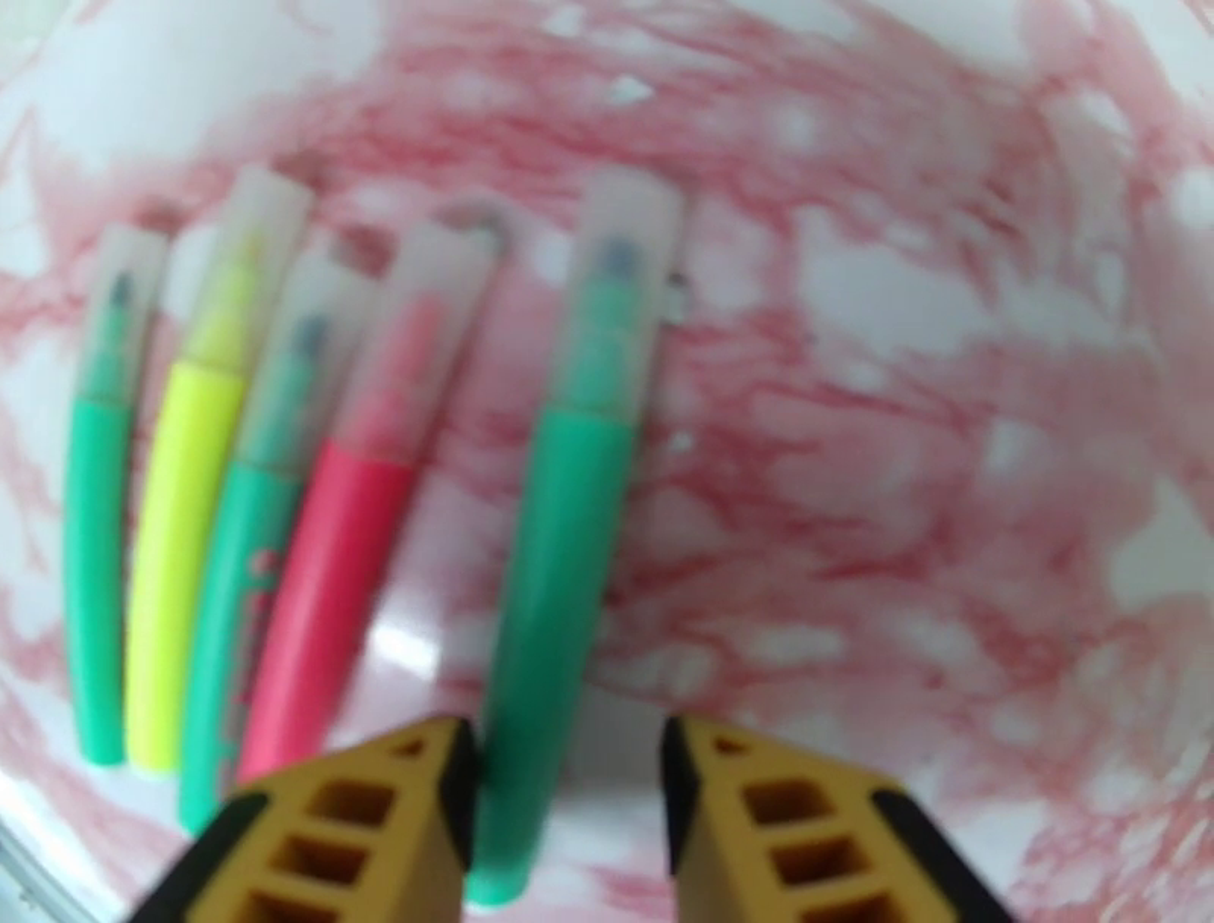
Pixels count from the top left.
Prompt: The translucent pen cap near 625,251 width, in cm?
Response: 1.4 cm.

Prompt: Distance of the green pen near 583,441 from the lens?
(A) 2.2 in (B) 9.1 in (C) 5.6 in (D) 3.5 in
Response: D

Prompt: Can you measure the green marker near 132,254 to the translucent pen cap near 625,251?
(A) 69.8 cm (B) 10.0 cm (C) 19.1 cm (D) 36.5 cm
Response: B

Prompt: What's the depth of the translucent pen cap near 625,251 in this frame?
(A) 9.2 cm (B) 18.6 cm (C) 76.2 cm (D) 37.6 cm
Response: A

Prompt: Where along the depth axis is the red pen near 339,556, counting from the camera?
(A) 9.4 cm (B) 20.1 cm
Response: A

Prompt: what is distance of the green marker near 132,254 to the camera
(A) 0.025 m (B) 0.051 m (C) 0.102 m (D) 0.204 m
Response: C

